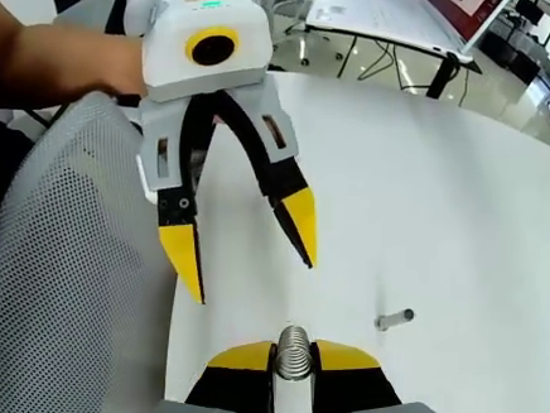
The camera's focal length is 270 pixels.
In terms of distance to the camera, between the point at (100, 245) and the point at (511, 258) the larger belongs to the point at (511, 258).
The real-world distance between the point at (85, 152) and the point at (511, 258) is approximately 53.8cm.
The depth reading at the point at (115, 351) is 19.8cm.
